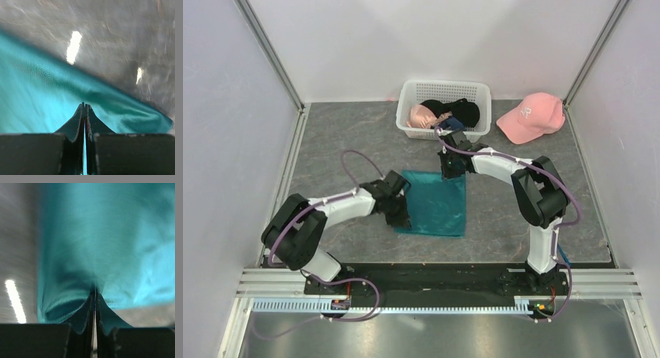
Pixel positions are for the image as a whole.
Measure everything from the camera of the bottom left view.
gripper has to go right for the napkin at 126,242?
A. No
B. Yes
B
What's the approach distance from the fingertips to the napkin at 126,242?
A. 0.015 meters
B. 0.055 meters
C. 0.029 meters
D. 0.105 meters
C
